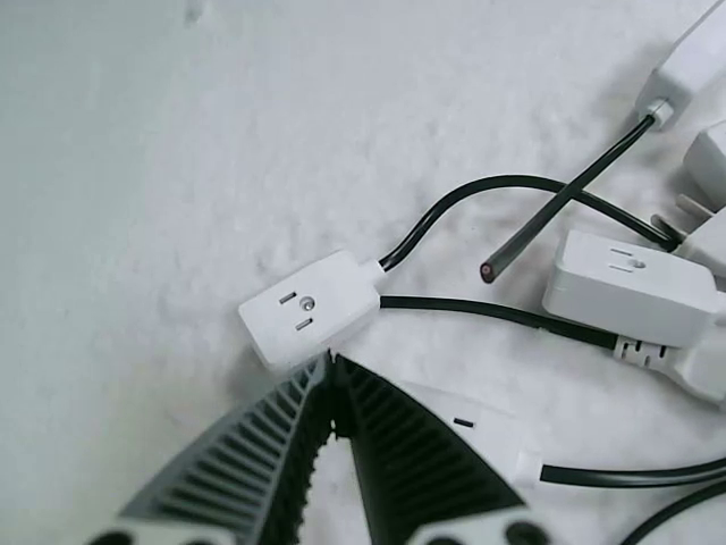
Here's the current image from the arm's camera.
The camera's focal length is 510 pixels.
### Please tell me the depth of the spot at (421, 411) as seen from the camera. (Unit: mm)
It's about 105 mm away.

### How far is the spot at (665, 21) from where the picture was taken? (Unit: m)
0.197 m from the camera.

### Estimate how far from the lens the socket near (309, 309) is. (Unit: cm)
It's roughly 17.0 cm from the lens.

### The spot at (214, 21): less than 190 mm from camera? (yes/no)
no

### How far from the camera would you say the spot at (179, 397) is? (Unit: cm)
It's about 19.4 cm away.

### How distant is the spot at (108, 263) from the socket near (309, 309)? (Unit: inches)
Just about 4.1 in.

